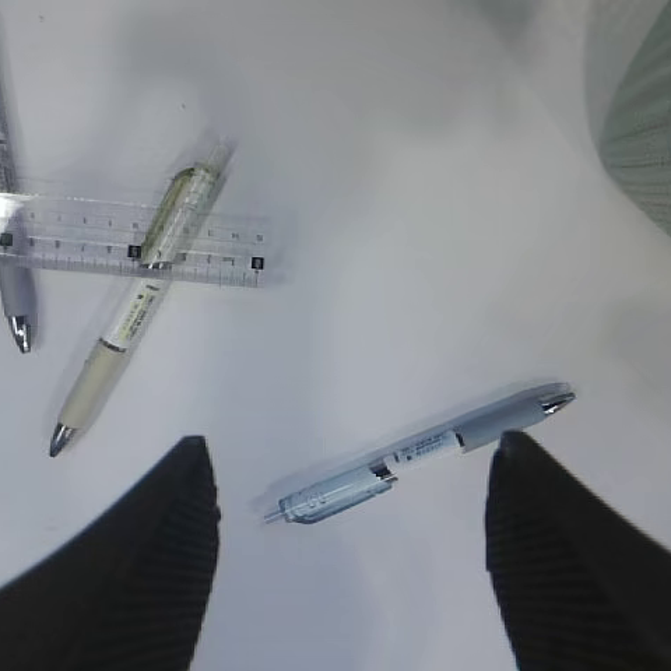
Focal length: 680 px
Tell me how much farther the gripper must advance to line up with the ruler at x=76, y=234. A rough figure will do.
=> 7in
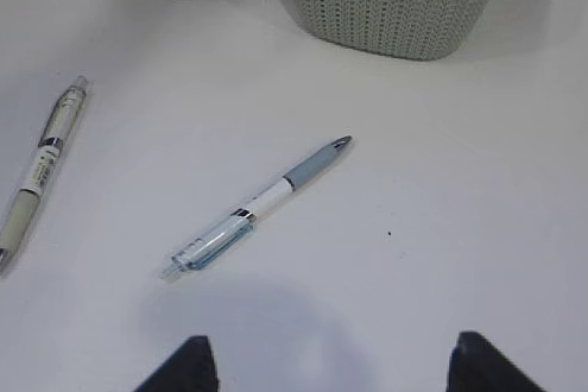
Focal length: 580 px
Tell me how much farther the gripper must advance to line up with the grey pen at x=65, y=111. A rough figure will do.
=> 11in
